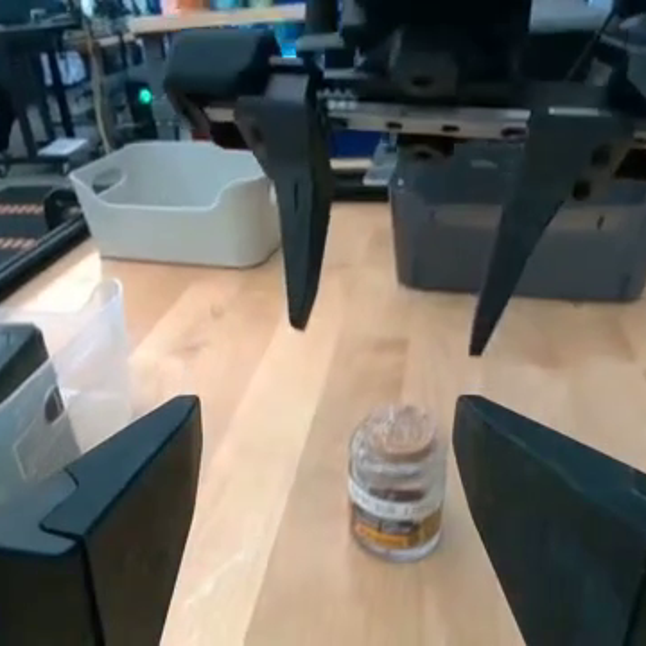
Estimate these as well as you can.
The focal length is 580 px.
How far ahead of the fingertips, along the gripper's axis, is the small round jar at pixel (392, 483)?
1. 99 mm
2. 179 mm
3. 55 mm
1
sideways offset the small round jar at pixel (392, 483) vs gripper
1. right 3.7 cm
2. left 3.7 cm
1
